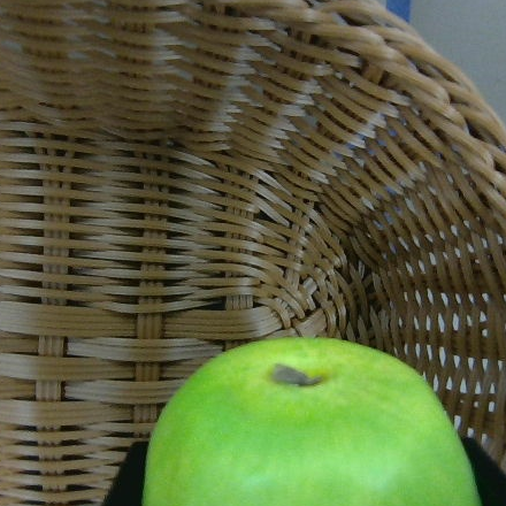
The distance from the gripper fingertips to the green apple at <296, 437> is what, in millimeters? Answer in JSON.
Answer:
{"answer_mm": 39}
